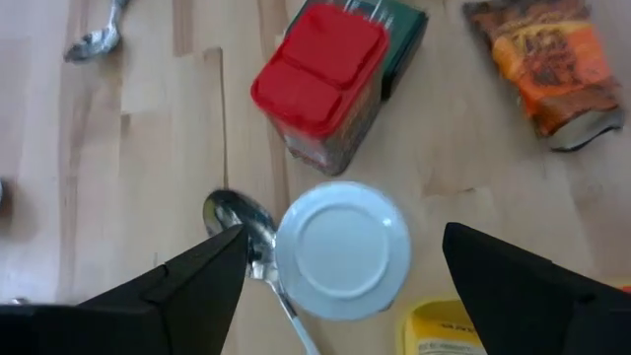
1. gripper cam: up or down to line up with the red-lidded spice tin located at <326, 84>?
Up
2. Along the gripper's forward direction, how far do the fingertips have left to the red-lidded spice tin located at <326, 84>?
~56mm
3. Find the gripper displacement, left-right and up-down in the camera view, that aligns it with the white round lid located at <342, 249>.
2mm left / 1mm down
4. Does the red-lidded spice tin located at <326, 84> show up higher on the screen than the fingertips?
Yes
